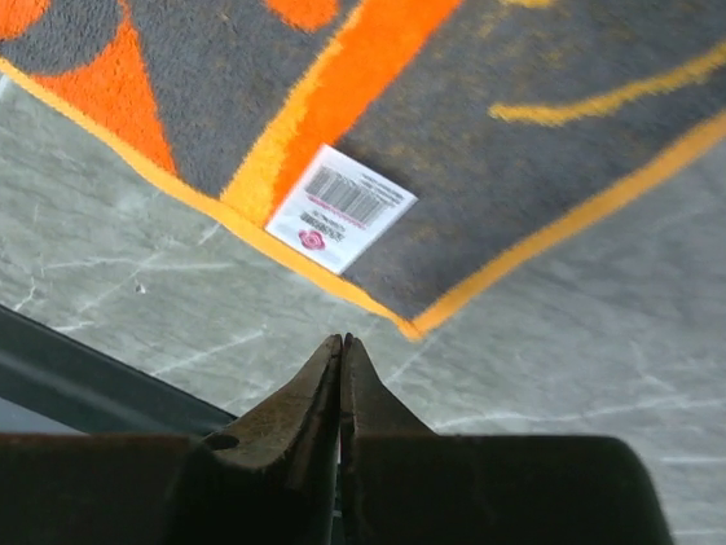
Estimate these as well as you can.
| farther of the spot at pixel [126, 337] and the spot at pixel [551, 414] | The spot at pixel [126, 337] |
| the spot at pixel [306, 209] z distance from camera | 16.6 centimetres |
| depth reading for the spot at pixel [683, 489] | 23.5 centimetres |
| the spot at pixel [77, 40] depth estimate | 14.2 centimetres |
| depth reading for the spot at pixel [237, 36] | 13.1 centimetres |
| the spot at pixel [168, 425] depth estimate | 30.8 centimetres |
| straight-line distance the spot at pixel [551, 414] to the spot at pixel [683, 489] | 8.4 centimetres |
